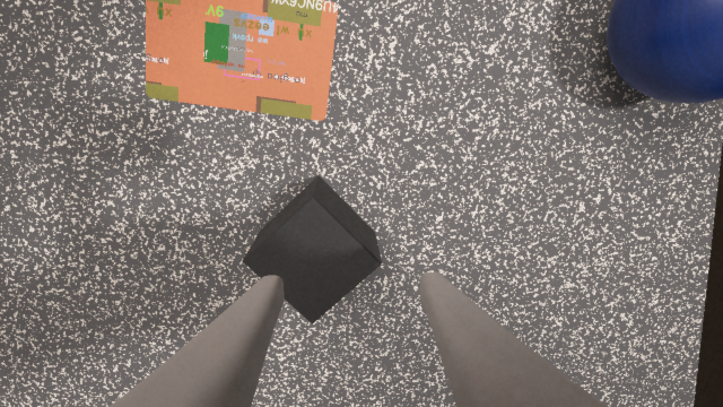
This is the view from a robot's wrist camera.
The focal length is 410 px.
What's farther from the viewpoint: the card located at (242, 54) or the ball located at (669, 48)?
card
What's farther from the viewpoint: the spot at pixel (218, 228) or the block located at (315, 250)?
spot at pixel (218, 228)
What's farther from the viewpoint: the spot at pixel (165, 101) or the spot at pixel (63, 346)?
spot at pixel (63, 346)
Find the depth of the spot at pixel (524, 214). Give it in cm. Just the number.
22.1
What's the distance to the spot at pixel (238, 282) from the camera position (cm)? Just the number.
22.4
